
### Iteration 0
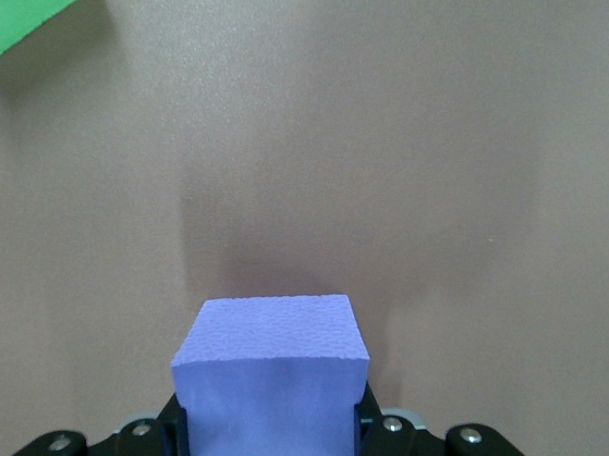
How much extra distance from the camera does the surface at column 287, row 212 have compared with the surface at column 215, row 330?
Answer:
about 36 millimeters
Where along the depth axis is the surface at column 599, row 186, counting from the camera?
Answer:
about 177 millimeters
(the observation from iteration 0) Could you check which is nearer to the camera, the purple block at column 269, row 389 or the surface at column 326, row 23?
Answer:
the purple block at column 269, row 389

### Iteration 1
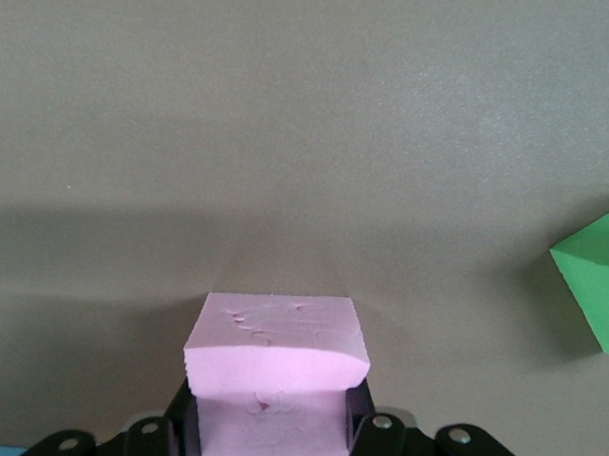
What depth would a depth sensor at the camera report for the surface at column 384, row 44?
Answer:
about 176 millimeters
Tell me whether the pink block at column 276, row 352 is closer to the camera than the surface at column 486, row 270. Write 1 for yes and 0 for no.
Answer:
1
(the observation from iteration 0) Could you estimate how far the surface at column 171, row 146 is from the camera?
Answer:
about 172 millimeters

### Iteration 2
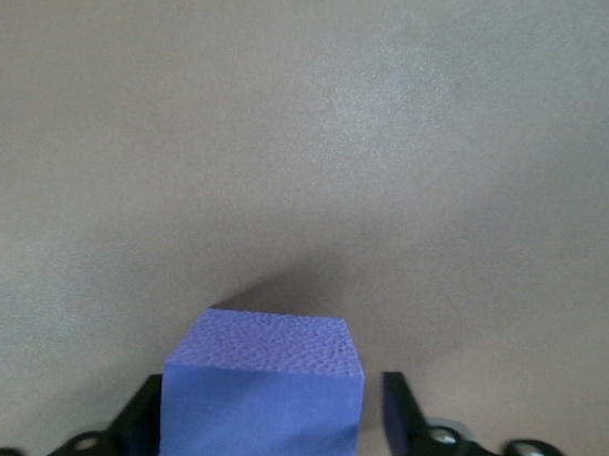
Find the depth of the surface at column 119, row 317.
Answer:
about 179 millimeters

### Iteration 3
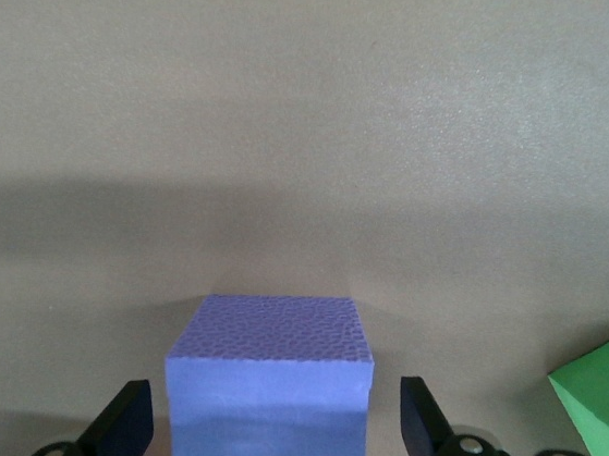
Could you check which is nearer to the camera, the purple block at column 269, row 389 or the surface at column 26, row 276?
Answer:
the purple block at column 269, row 389

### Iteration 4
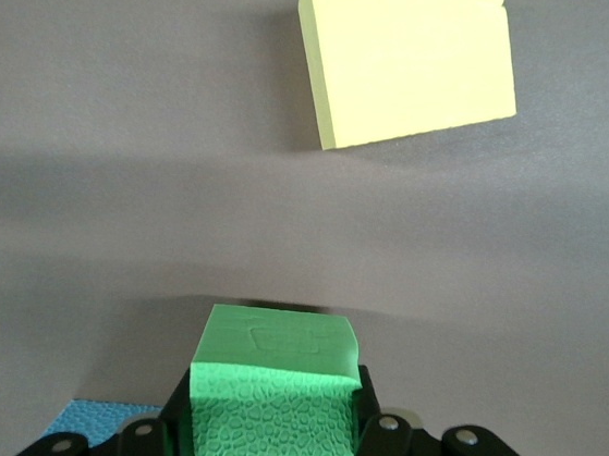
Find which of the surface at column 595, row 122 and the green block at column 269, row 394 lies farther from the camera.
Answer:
the surface at column 595, row 122
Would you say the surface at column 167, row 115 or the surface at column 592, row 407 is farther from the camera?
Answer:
the surface at column 592, row 407

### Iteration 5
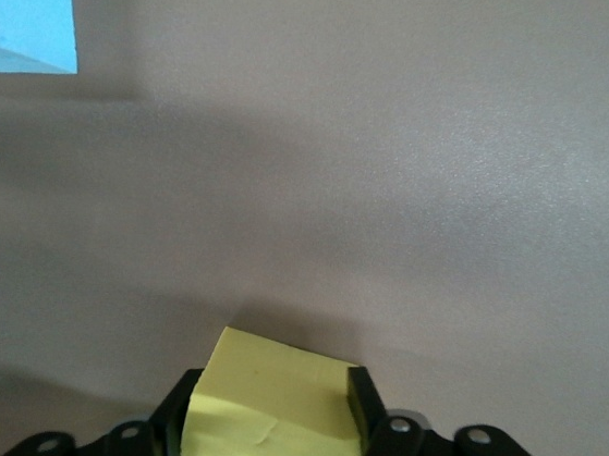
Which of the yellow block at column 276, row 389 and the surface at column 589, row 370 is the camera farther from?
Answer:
the surface at column 589, row 370
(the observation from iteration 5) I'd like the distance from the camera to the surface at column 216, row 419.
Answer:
about 124 millimeters
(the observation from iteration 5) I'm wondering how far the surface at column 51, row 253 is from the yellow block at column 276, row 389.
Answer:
about 111 millimeters
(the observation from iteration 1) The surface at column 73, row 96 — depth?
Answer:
about 176 millimeters
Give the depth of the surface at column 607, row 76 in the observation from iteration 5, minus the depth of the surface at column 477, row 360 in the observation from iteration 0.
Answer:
-27 millimeters
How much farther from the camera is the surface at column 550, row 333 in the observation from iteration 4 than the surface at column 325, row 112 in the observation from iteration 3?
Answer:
51 millimeters
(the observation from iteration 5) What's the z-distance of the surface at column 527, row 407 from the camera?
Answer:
about 184 millimeters
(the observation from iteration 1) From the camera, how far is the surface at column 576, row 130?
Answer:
about 184 millimeters
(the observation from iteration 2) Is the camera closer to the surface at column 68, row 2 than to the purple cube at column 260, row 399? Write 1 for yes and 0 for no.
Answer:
0
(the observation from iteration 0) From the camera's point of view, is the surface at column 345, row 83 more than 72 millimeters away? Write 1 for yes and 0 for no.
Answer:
1
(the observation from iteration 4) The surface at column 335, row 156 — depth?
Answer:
about 196 millimeters
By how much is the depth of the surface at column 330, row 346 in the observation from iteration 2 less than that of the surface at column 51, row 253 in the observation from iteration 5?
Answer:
29 millimeters
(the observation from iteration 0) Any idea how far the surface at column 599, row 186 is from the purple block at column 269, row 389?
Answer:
about 159 millimeters
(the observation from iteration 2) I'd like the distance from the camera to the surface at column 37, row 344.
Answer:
about 180 millimeters
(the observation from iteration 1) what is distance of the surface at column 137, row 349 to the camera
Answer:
about 190 millimeters
